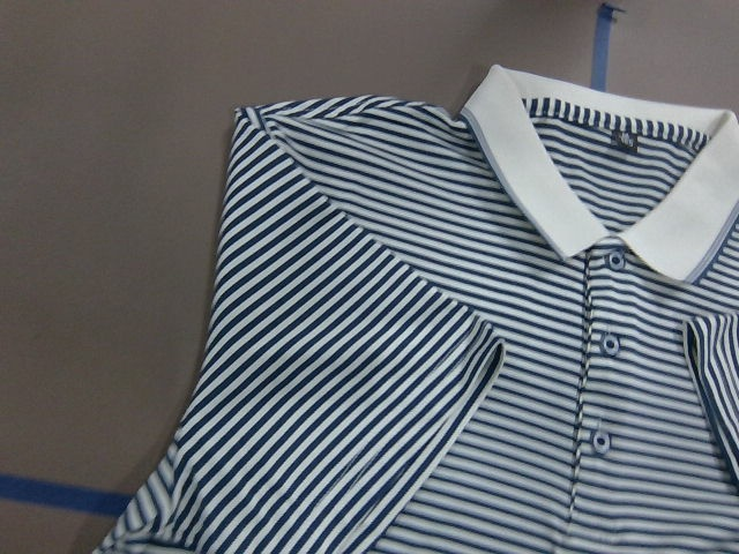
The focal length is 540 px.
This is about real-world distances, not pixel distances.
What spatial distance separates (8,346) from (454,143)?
24.3cm

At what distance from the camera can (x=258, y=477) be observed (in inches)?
9.17

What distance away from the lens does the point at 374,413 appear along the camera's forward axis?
0.825ft

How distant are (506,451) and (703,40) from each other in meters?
0.307

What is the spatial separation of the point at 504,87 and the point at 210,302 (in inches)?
7.95

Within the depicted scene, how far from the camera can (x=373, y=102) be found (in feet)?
0.973

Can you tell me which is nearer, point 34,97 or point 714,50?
point 34,97

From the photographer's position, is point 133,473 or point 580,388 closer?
point 133,473

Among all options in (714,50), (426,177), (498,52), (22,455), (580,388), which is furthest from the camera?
(714,50)

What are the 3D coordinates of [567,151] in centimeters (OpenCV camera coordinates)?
(11.6, -7.6, 31.6)

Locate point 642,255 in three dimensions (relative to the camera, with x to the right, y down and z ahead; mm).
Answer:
(150, -14, 296)

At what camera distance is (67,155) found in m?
0.266

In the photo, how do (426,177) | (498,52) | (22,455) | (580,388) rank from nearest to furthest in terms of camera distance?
(22,455) → (580,388) → (426,177) → (498,52)

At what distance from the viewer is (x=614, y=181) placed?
319 mm

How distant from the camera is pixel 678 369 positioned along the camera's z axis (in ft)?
0.936

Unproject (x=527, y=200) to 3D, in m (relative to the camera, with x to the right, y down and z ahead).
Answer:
(0.086, -0.044, 0.294)

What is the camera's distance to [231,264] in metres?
0.259

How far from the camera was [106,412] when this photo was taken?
0.776 feet

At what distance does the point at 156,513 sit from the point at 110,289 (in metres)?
0.102

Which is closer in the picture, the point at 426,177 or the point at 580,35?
the point at 426,177

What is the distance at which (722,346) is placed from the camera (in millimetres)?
292

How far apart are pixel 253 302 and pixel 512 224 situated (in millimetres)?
146

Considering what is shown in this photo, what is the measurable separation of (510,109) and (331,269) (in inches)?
5.57
